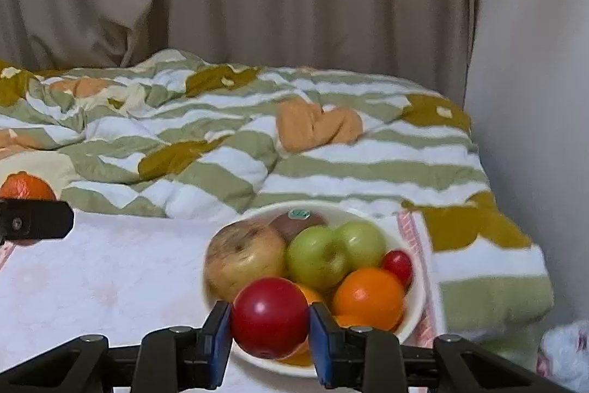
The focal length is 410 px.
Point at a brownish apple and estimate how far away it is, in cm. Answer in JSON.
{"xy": [246, 256], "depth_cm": 32.6}
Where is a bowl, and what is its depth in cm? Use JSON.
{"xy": [417, 305], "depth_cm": 31.6}
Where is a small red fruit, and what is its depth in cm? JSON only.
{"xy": [398, 264], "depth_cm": 33.9}
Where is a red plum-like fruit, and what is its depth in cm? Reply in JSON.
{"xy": [270, 324], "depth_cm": 13.0}
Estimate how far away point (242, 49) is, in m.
1.443
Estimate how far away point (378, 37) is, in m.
1.335
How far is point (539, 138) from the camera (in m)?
0.800
